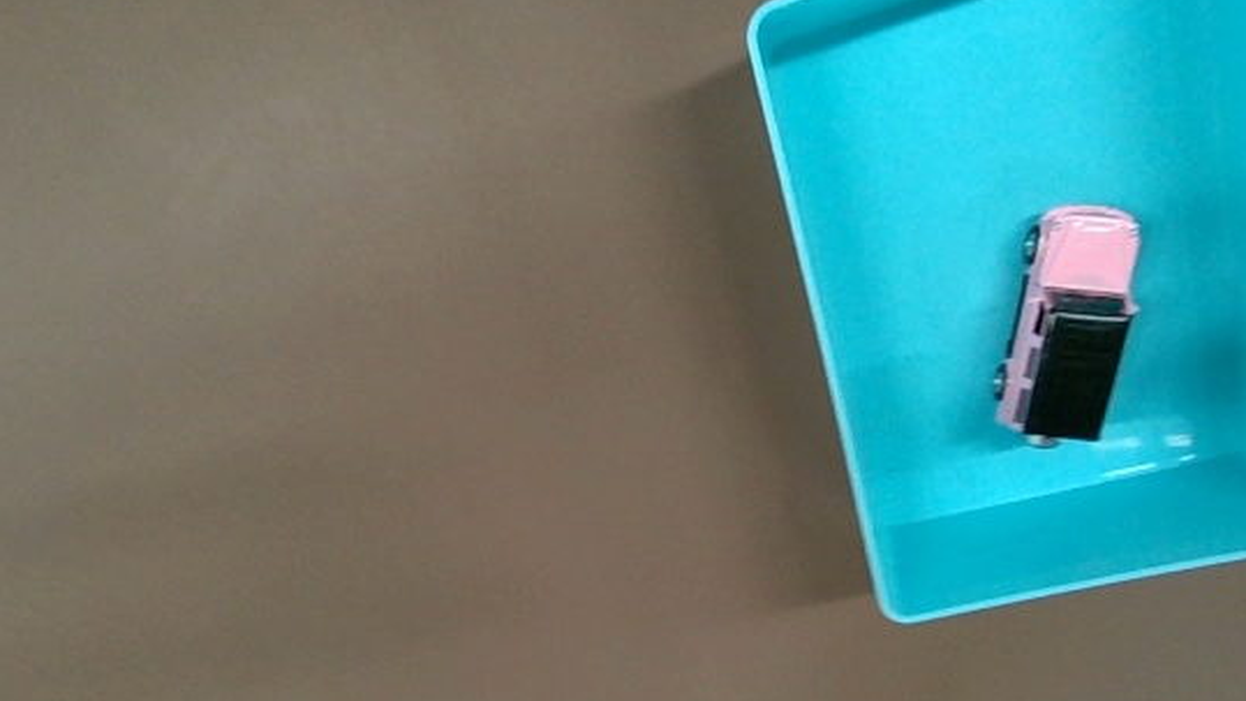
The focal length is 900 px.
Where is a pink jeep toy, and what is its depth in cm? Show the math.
Pixel: (1057, 371)
Edges: (1043, 444), (1095, 207)
Apparent span = √((1095 - 1043)² + (444 - 207)²) = 243 px
Actual span ≈ 12.4 cm
Distance from the camera = focal length × actual span / apparent span = 900 × 12.4 / 243 = 45.9 cm
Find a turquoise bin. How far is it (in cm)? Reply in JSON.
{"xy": [1145, 56], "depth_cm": 44.6}
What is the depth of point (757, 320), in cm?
51.9
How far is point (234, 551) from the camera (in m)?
0.621
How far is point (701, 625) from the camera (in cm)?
58.8
